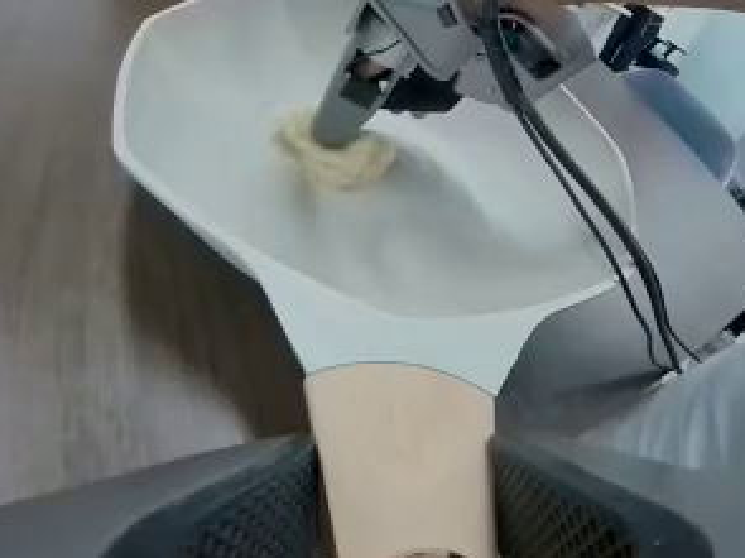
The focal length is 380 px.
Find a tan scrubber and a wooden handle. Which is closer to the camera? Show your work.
Tan scrubber: at (354, 165), depth ≈ 26.5 cm
Wooden handle: at (400, 435), depth ≈ 9.3 cm
Compare the depths: 9.3 < 26.5
Closer to the camera: wooden handle
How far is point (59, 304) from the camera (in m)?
0.165
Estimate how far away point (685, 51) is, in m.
3.731
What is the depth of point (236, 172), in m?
0.240
